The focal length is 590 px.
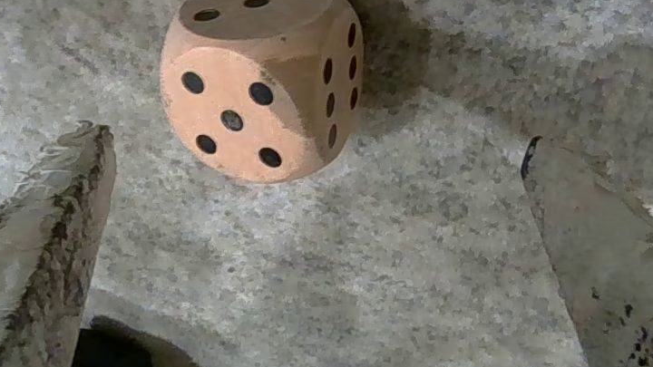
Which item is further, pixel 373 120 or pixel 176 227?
pixel 176 227

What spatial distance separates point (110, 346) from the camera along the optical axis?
1.283 ft

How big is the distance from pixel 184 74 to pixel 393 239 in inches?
4.79

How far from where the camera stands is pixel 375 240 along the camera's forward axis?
0.254 m

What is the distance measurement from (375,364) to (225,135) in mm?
189

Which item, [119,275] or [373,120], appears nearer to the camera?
[373,120]

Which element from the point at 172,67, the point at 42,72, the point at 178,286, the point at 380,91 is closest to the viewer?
the point at 172,67

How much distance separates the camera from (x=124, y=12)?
0.715ft

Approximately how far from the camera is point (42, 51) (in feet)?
0.806

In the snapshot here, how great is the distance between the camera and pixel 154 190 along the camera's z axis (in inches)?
11.12

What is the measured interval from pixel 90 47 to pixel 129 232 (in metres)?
0.116

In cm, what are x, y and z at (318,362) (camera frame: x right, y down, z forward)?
(-0.6, 10.2, 33.2)

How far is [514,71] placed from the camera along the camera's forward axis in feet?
0.606

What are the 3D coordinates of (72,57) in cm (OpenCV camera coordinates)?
(-11.0, -5.4, 24.2)

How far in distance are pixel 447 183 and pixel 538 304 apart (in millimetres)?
68

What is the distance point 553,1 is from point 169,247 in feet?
0.730

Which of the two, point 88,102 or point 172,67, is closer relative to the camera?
point 172,67

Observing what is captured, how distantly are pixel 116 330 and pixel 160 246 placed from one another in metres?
0.125

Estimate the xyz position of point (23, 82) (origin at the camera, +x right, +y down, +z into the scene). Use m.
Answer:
(-0.144, -0.047, 0.264)

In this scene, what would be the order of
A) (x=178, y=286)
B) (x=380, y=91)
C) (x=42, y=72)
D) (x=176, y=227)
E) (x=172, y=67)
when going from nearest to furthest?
(x=172, y=67)
(x=380, y=91)
(x=42, y=72)
(x=176, y=227)
(x=178, y=286)

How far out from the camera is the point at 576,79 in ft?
0.591

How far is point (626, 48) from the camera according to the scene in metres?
0.170

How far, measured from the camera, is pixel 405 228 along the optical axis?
0.242 metres
